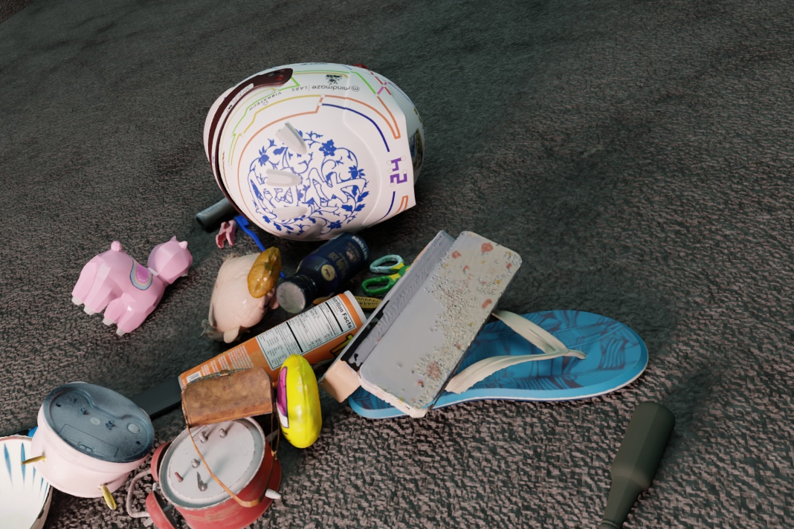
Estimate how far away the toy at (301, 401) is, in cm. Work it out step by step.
Edges: (292, 354), (303, 448)
Real size across the view: about 9.5 cm
Size in the image = sqrt((303 - 292)^2 + (448 - 354)^2) = 95 px
Focal length: about 680 px
Depth = focal length * real size / size in the image = 680 * 9.5 / 95 = 68.0 cm
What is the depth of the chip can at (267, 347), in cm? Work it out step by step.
Edges: (179, 386), (356, 299)
Real size across the view: about 21.9 cm
Size in the image = sqrt((356 - 179)^2 + (386 - 299)^2) = 197 px
Depth = focal length * real size / size in the image = 680 * 21.9 / 197 = 75.6 cm
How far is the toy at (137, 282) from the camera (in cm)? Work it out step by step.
Edges: (182, 241), (106, 325)
Real size across the view: about 15.5 cm
Size in the image = sqrt((182 - 106)^2 + (325 - 241)^2) = 113 px
Depth = focal length * real size / size in the image = 680 * 15.5 / 113 = 93.3 cm
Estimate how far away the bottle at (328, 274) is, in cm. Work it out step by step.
Edges: (278, 304), (366, 243)
Real size across the view: about 12.9 cm
Size in the image = sqrt((366 - 278)^2 + (304 - 243)^2) = 107 px
Depth = focal length * real size / size in the image = 680 * 12.9 / 107 = 82.0 cm
